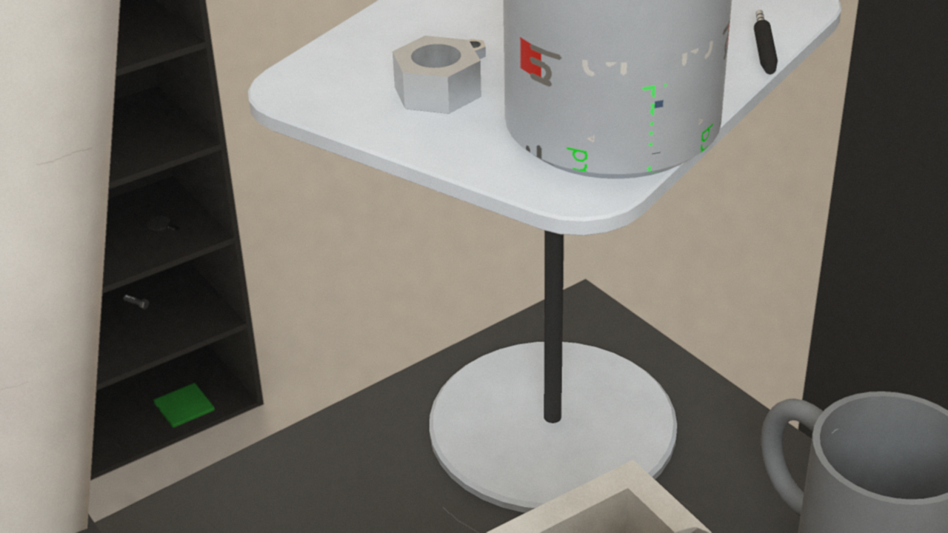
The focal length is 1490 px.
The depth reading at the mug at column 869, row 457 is 67.5cm.
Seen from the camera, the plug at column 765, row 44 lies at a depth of 62.2cm.
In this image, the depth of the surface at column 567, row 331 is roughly 84.1cm.
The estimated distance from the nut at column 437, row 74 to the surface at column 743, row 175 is 195.6cm.
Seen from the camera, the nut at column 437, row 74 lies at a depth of 58.8cm.
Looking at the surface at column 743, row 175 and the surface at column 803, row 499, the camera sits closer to the surface at column 803, row 499.
